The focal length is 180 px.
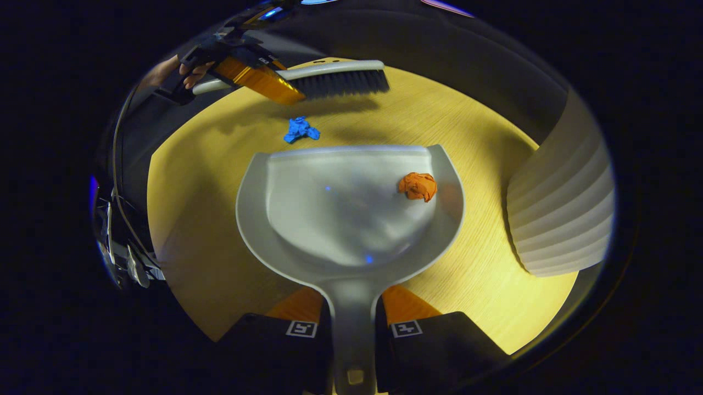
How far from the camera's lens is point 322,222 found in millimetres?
152

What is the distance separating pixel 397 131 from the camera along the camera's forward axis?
0.203m

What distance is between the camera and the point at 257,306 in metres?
0.117

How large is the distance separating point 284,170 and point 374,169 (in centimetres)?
9.4

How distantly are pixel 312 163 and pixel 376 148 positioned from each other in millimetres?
66

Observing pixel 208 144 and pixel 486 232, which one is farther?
pixel 208 144

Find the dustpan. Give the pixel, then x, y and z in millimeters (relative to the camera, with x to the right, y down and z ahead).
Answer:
(345,219), at (-6, 17, 151)

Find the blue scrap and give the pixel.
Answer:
[301, 130]

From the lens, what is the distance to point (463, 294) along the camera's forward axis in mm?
111

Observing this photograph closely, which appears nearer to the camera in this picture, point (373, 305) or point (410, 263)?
point (373, 305)

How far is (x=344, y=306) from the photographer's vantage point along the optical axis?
0.299 ft

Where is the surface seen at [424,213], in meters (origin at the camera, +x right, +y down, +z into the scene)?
(0.063, 0.011, 0.145)

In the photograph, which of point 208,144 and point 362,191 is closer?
point 362,191

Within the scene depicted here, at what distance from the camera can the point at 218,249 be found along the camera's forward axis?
0.473ft

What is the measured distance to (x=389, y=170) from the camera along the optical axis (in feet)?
0.530

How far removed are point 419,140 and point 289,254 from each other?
203 mm

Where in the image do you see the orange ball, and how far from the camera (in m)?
(418, 186), 0.148 m

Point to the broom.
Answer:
(329, 79)

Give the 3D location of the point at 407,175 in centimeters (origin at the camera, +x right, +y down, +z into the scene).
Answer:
(5.1, -2.7, 15.5)

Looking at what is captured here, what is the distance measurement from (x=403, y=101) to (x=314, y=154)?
0.195 metres

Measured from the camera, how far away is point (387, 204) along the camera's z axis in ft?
0.498
